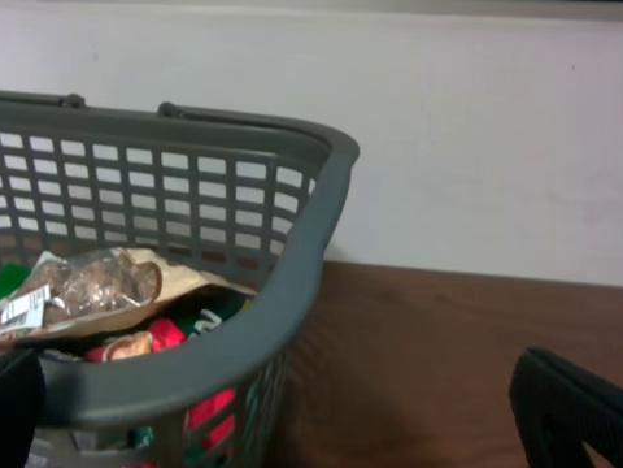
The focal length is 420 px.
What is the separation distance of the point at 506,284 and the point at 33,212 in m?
0.646

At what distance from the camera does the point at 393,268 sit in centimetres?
67.7

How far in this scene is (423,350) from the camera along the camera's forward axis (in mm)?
521

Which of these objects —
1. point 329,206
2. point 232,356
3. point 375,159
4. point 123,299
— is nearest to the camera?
point 232,356

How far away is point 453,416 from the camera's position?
43.7 centimetres

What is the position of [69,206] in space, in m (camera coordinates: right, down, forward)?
(-0.249, -0.029, 0.415)

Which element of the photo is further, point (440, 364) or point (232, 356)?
point (440, 364)

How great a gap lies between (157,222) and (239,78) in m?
0.246

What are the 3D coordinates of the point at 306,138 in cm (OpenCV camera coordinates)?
(-0.4, -7.6, 33.5)

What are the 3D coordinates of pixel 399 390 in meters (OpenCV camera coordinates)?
(0.094, 0.169, 0.462)

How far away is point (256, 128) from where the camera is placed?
34.9cm

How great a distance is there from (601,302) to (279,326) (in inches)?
26.36

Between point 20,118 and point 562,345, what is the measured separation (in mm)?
665

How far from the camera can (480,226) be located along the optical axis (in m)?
0.645

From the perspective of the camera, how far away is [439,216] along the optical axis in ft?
2.105

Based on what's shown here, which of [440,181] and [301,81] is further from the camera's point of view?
[440,181]

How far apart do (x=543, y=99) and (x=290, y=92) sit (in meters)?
0.324

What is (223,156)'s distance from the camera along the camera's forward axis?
362mm

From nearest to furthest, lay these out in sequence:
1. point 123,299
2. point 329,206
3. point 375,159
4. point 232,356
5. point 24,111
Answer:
point 232,356 → point 329,206 → point 123,299 → point 24,111 → point 375,159

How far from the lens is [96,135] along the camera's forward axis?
1.237ft

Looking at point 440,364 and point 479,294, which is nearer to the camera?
point 440,364

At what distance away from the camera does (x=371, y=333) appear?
0.539m

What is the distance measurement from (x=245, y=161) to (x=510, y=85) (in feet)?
1.254
